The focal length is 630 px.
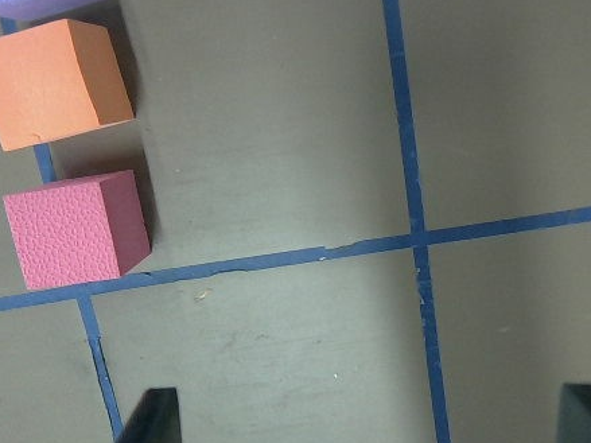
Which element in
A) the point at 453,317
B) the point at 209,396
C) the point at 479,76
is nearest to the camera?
the point at 479,76

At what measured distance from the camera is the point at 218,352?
1.486ft

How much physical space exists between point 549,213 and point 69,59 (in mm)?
309

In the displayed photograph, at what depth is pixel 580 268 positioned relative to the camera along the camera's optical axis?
0.415 metres

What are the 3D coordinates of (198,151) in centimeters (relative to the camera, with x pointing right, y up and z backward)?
(-6.4, 4.6, -42.1)

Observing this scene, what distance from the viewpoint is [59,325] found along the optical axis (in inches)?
18.07

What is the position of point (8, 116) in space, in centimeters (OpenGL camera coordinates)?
(-16.3, 6.0, -36.7)

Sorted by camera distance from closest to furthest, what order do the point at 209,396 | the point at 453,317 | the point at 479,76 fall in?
1. the point at 479,76
2. the point at 453,317
3. the point at 209,396

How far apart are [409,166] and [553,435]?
8.88 inches

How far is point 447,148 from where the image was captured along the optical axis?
0.405m

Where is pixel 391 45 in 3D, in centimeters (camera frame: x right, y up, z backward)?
(6.0, 11.0, -39.3)

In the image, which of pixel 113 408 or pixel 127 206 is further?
pixel 113 408

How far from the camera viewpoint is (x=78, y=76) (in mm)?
358

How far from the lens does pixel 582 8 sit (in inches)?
14.89

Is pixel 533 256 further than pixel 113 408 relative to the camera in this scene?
No

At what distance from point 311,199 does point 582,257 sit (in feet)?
0.609

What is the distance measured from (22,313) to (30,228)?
107 millimetres

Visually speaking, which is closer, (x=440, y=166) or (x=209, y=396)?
(x=440, y=166)

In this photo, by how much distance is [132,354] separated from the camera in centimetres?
45.9

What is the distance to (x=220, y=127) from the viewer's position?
41.5 centimetres

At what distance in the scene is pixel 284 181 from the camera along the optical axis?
1.377ft

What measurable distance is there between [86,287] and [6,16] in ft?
0.598

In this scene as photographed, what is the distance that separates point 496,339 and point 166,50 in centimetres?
29.4
